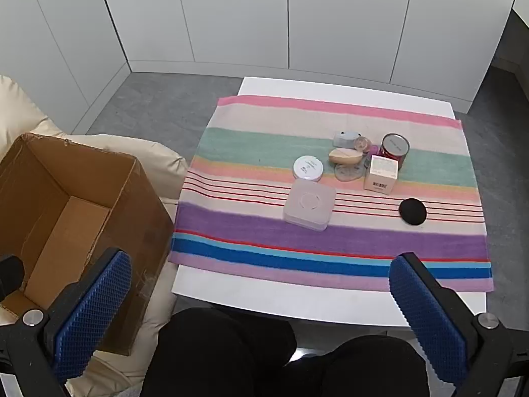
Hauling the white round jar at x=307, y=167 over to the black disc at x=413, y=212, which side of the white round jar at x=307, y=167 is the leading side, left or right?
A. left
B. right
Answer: B
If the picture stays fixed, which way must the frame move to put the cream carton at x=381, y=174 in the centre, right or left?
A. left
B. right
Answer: B
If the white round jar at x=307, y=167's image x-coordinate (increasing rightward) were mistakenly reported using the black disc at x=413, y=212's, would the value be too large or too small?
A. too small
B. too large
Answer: B
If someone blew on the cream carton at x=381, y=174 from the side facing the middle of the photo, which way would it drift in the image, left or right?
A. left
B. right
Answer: B
